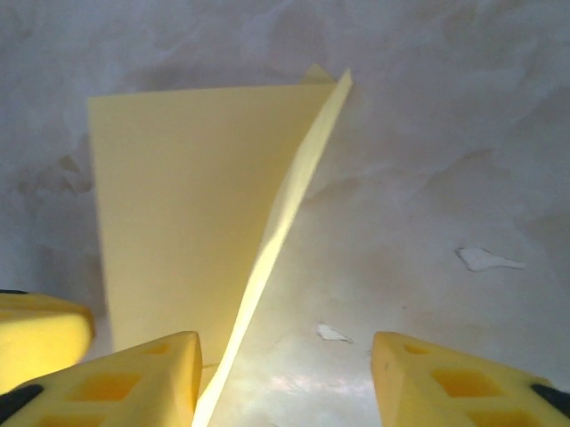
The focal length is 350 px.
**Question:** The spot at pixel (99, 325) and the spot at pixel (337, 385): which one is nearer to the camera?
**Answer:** The spot at pixel (337, 385).

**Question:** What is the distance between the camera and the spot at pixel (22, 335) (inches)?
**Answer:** 4.3in.

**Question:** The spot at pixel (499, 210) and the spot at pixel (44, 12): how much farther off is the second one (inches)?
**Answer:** 2.8in.

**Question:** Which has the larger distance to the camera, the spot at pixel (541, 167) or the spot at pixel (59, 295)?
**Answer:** The spot at pixel (59, 295).

